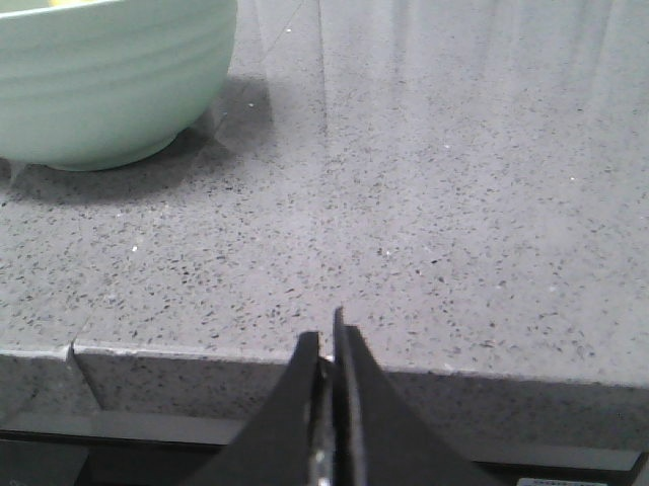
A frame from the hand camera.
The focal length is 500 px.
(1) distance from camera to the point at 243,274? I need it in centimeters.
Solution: 21.1 centimeters
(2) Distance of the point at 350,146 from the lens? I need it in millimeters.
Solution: 303 millimeters
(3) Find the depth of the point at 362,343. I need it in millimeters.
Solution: 104 millimeters
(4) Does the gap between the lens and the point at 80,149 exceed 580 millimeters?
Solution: no
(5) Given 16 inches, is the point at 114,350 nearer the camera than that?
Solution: yes
